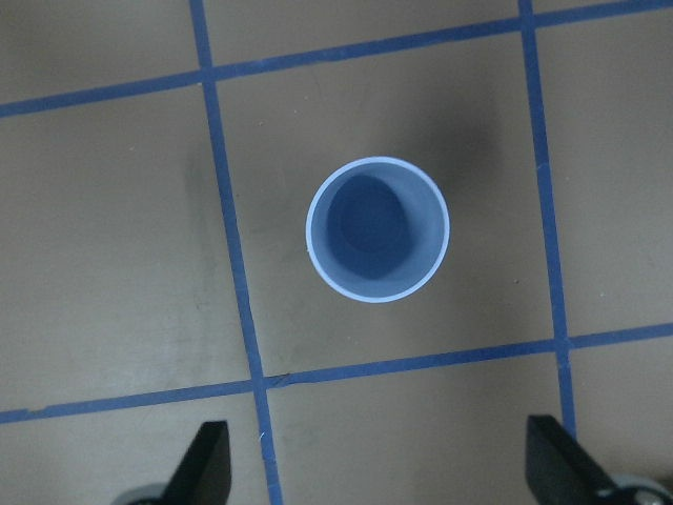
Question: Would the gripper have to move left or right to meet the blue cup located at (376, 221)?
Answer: right

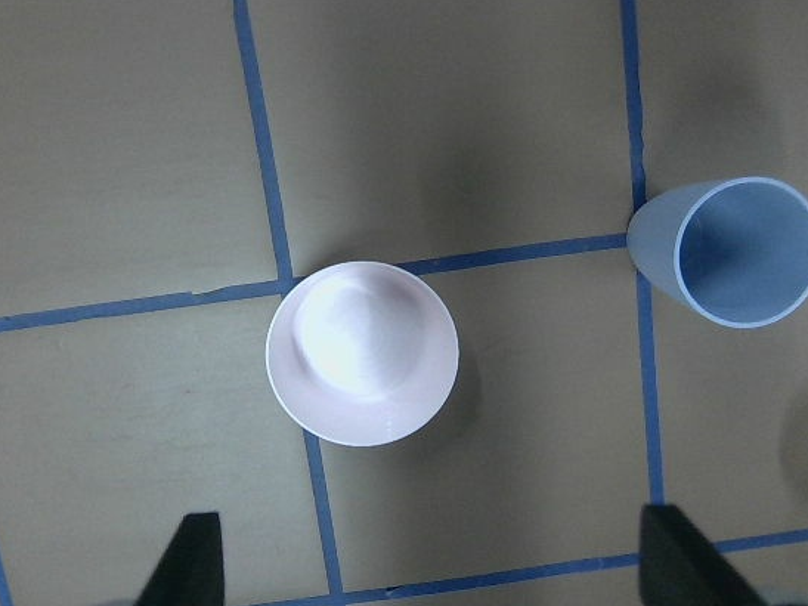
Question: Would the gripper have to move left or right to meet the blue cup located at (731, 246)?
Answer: right

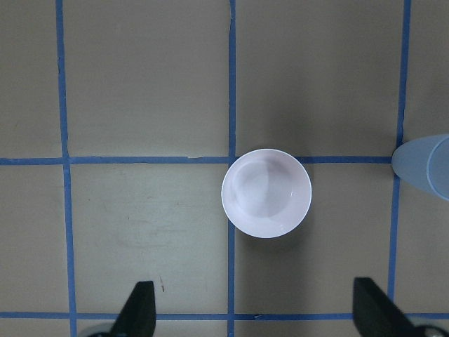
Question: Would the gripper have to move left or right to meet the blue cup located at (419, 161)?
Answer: right

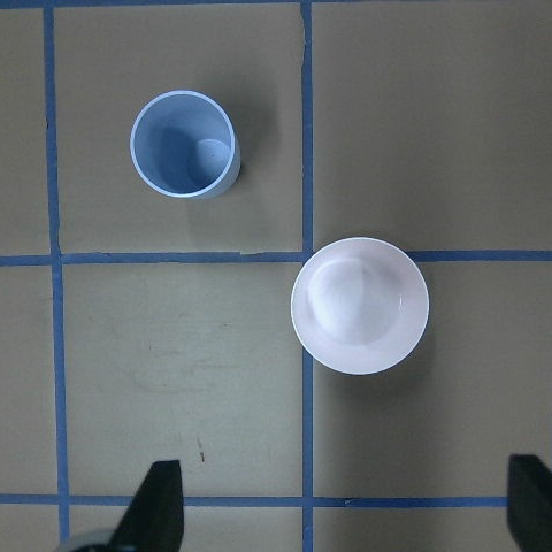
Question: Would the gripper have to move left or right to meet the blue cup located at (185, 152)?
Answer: left

